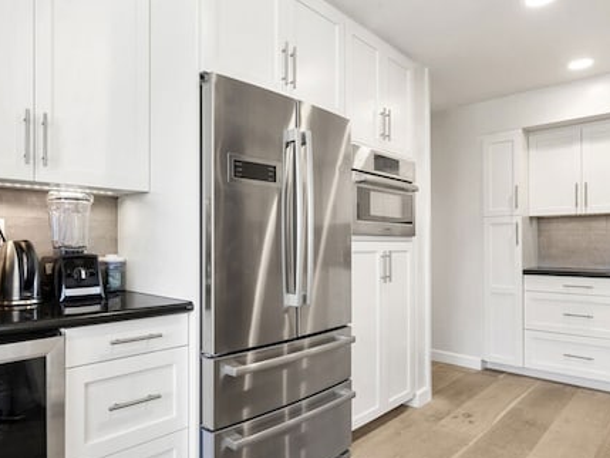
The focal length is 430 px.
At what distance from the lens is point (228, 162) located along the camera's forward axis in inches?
69.3

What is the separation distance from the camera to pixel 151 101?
1.99 meters

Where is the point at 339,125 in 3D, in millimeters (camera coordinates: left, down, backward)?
(-175, -546, -2346)

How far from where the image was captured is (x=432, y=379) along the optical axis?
3.91m

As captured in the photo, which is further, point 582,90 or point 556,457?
point 582,90

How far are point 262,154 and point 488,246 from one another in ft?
10.0

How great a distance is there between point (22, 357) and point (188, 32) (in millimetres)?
1382

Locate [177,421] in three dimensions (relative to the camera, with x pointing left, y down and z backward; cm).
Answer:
(52, 78, -169)

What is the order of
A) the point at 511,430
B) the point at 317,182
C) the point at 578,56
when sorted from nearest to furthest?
the point at 317,182
the point at 511,430
the point at 578,56

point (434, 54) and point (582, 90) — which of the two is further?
point (582, 90)

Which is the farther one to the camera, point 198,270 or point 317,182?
point 317,182

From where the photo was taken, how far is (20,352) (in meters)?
1.27

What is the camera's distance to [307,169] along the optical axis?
6.66 ft

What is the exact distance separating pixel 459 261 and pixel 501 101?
1541 mm

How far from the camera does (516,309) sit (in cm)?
403

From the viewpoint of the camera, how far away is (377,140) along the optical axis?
2815 millimetres

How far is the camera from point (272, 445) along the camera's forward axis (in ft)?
6.23

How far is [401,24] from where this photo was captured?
109 inches

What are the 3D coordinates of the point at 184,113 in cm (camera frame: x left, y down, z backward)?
(51, -49, -182)

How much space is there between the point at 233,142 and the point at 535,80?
3110 mm

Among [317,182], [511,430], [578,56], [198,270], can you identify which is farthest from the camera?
[578,56]

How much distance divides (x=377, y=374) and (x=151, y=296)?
5.10 ft

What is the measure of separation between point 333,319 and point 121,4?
1.81 meters
